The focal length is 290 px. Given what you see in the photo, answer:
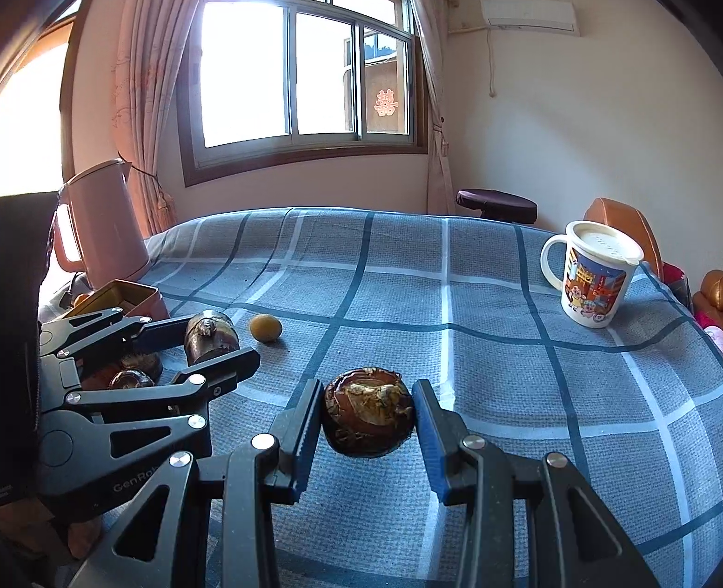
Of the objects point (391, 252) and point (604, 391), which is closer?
point (604, 391)

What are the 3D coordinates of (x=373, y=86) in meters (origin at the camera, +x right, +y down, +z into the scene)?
(0.080, -1.484, 1.646)

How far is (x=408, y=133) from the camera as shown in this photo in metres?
1.975

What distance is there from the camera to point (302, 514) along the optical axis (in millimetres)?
116

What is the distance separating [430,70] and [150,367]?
8.010 feet

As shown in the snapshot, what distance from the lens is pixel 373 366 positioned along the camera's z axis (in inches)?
8.64

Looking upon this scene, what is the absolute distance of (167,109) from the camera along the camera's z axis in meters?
0.723

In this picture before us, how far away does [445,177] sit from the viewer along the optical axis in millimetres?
2150

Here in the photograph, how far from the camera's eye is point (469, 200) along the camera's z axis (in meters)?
1.801

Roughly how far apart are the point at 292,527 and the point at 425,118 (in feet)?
8.067

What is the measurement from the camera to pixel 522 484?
0.184ft

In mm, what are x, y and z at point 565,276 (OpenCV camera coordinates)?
(230, -24, 263)

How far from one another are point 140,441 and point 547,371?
0.880ft

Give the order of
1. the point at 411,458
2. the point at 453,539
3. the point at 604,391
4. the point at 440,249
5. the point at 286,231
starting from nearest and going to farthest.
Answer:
1. the point at 453,539
2. the point at 411,458
3. the point at 604,391
4. the point at 440,249
5. the point at 286,231

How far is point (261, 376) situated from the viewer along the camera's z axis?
210 millimetres

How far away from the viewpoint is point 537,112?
1.583 metres

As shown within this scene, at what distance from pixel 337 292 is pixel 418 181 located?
2106mm

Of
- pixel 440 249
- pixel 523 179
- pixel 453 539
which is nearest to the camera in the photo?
pixel 453 539

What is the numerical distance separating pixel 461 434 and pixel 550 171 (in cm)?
243.6

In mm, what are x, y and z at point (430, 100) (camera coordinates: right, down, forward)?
(536, -1549, 1849)

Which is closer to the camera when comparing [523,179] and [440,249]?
[440,249]

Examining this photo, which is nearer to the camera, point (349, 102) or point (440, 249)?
point (440, 249)

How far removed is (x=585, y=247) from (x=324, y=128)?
5.533 ft
